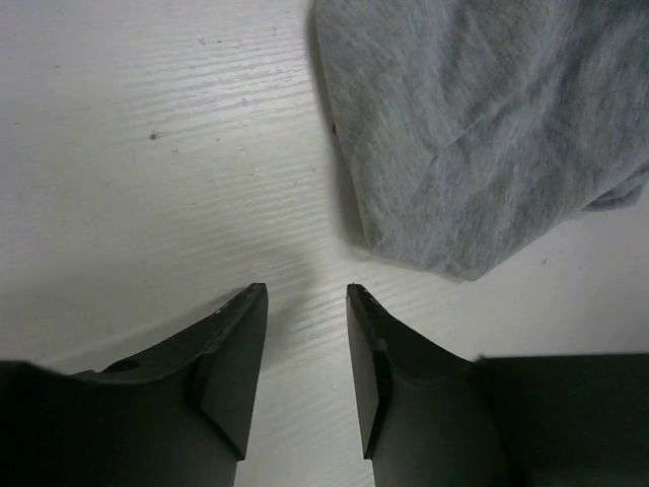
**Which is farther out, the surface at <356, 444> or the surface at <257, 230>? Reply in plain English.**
The surface at <356, 444> sits farther back.

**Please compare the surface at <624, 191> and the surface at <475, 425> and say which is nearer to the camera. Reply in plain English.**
That would be the surface at <475, 425>.

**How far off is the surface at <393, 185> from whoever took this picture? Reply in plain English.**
About 6.3 inches.

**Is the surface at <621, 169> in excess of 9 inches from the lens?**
no

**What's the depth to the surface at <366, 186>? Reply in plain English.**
About 6.2 inches.

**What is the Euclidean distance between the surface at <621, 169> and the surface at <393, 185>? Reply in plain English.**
Estimated: 4.2 inches.

